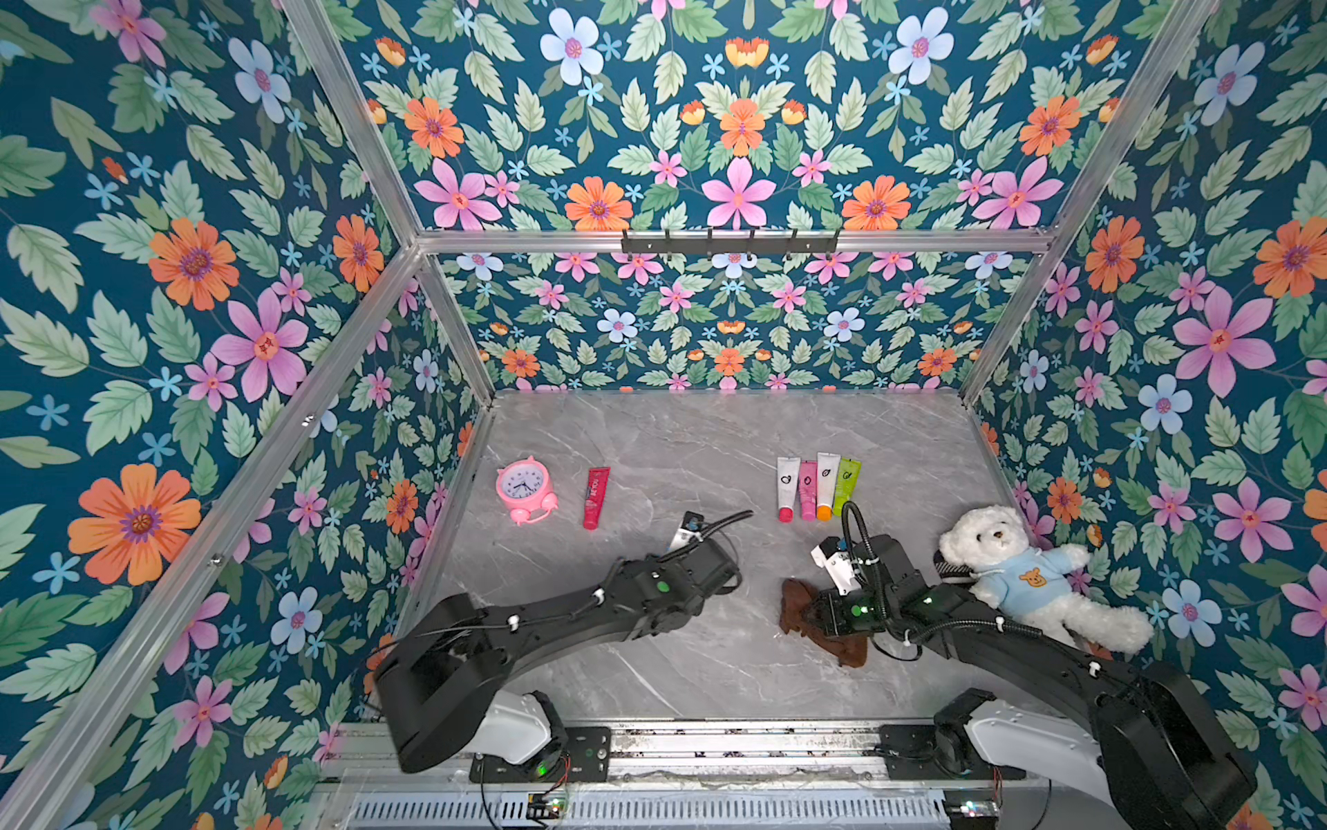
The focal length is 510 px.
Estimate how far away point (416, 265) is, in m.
0.938
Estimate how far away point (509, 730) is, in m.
0.556
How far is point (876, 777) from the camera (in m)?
0.733
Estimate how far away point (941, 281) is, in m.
1.030
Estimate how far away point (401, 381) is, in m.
0.951
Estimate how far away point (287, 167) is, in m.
0.690
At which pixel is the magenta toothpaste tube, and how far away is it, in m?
(598, 478), 1.055 m
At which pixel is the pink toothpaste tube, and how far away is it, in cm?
(807, 477), 105.0 cm
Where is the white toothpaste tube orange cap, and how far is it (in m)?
(827, 465), 1.073 m
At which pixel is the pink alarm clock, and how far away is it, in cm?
(524, 485), 102.2 cm
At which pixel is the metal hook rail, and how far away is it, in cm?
(667, 245), 93.2 cm
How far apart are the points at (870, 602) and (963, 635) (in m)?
0.170
